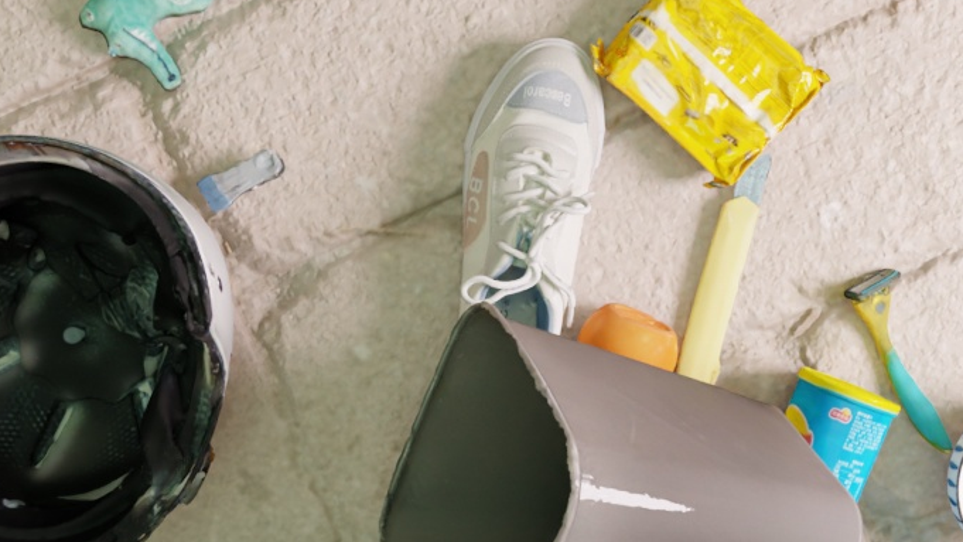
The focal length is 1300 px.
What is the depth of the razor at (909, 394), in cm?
88.4
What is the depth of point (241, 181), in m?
0.84
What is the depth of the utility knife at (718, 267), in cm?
87.5
